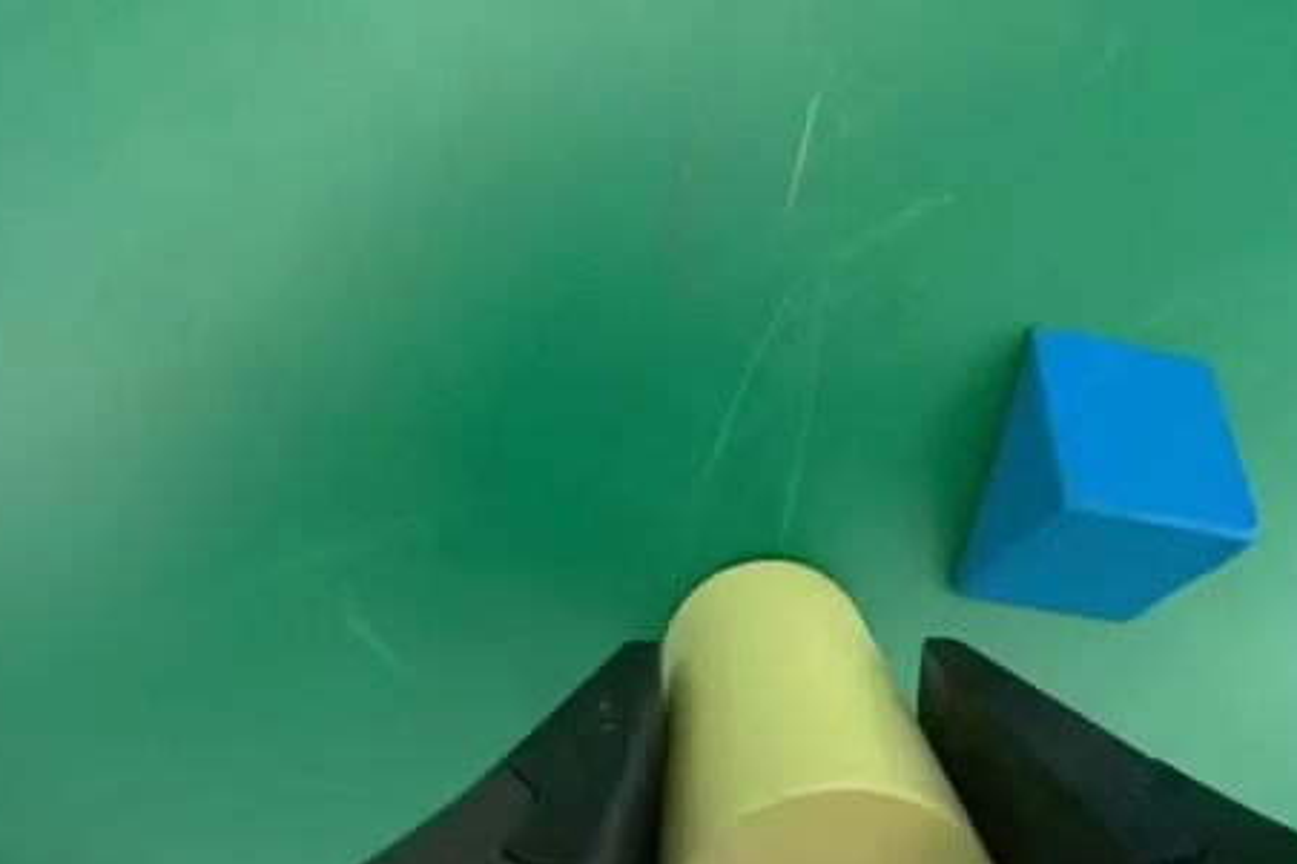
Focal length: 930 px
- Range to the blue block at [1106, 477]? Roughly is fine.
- Its depth is about 11 cm.
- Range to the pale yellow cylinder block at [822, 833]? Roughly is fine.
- Its depth is about 7 cm.
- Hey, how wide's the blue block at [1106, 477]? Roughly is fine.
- Something like 3 cm.
